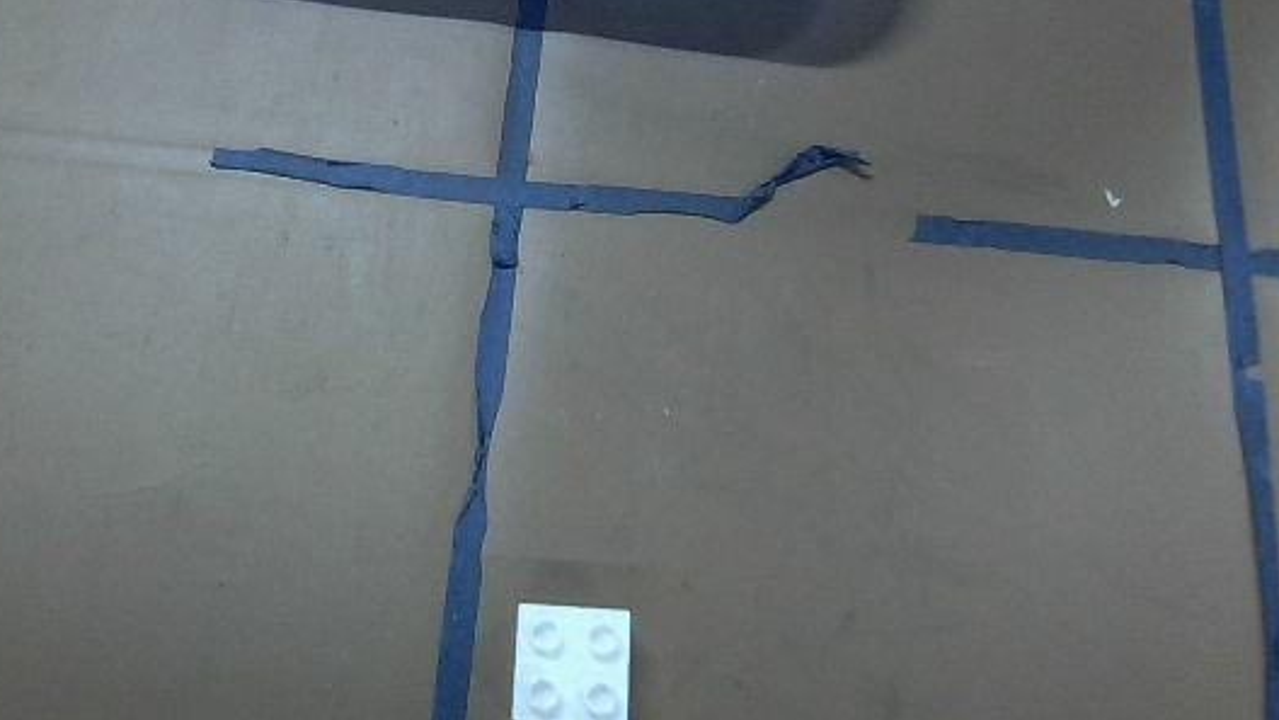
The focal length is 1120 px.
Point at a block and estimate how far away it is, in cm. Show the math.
Pixel: (572, 650)
Opposite edges: (517, 663), (628, 670)
Apparent span = √((628 − 517)² + (670 − 663)²) = 111 px
Physical span ≈ 3.1 cm
Distance from the camera = focal length × physical span / apparent span = 1120 × 3.1 / 111 = 31.3 cm
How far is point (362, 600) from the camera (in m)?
0.335
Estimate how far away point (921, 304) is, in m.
0.363
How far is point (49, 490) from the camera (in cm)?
34.7
